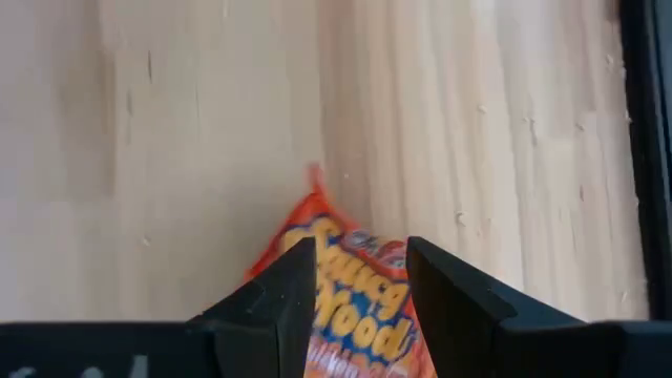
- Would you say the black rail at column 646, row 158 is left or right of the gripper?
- right
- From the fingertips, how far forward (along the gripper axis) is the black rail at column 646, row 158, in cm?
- approximately 18.5 centimeters
